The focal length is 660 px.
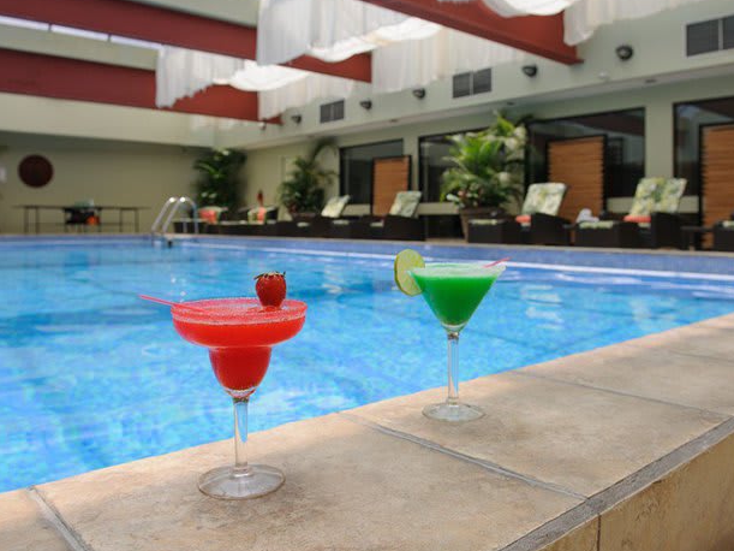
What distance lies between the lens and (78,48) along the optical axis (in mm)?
12866

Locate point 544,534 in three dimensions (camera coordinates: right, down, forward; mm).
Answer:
(216, 315, 807)

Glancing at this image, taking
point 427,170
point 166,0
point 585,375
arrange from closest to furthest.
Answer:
point 585,375 < point 166,0 < point 427,170

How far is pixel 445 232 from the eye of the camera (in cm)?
1447

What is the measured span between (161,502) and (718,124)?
436 inches

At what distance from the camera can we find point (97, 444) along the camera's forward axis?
230 cm

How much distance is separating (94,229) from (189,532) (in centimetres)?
1951

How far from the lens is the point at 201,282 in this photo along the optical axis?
7054mm

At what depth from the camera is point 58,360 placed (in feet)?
11.3

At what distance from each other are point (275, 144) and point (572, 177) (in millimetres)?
8881

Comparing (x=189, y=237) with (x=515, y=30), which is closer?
(x=515, y=30)

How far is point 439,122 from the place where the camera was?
45.7 ft

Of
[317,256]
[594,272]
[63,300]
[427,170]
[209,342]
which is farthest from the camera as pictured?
[427,170]

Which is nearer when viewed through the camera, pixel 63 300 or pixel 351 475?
pixel 351 475

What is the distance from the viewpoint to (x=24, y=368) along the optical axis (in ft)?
10.8

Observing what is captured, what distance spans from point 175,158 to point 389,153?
26.7ft

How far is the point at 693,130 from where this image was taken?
10.3m

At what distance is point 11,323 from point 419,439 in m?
4.23

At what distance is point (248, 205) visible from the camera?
1967cm

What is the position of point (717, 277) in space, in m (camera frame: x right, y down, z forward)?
(3.36, 0.02, 6.34)

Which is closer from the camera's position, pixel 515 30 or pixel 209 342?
pixel 209 342

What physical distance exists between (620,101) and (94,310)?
910cm

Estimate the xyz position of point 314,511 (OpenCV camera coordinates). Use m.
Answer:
(-0.07, 0.31, 0.87)
